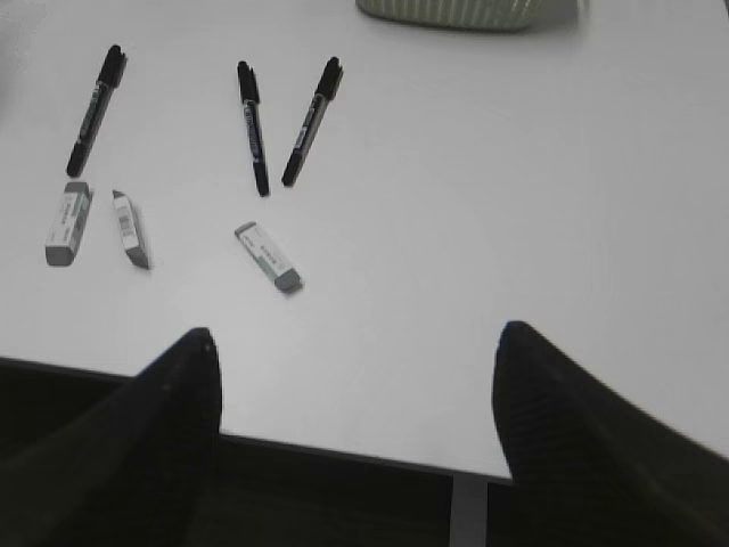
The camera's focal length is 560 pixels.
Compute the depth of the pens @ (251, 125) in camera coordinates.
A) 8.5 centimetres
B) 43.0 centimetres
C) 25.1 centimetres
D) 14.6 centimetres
B
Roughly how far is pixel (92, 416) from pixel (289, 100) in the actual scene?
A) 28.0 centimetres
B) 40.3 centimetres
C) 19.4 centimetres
B
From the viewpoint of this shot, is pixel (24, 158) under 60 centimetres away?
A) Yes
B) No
A
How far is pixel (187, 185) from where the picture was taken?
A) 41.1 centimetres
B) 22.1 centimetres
A
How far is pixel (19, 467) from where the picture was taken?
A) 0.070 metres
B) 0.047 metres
A
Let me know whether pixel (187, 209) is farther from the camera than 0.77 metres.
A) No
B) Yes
A
